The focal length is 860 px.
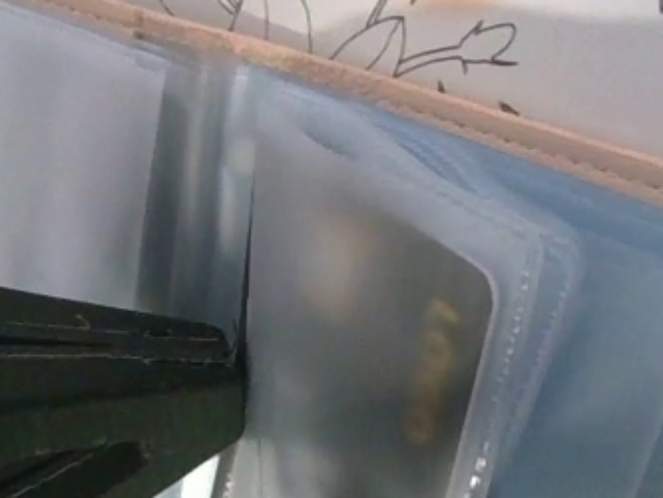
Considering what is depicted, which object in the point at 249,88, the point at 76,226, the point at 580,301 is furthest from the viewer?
the point at 76,226

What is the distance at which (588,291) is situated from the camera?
0.094m

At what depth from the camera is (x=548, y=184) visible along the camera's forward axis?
3.78 inches

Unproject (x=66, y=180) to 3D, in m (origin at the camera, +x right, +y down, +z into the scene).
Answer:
(-0.043, -0.011, 0.140)

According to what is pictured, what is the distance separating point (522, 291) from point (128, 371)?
2.07 inches

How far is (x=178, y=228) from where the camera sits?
5.14 inches

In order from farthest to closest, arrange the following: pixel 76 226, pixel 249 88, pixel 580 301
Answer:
pixel 76 226
pixel 249 88
pixel 580 301

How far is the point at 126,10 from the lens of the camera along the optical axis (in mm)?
133

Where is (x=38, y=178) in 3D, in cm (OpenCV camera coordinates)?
(-4.9, -1.2, 14.4)

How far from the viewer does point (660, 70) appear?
0.298 ft

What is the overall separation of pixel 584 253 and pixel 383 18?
0.133 feet

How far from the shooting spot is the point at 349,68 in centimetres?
11.4

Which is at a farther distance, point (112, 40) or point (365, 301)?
point (112, 40)

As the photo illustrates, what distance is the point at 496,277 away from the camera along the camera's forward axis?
0.094 m

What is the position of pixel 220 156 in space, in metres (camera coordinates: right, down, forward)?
(-0.016, -0.013, 0.124)

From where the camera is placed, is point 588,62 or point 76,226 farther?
point 76,226

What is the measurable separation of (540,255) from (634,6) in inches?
1.13

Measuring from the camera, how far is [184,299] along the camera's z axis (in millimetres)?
133

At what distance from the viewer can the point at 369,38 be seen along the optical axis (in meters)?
0.112

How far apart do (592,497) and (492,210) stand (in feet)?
0.115

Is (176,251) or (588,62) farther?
(176,251)
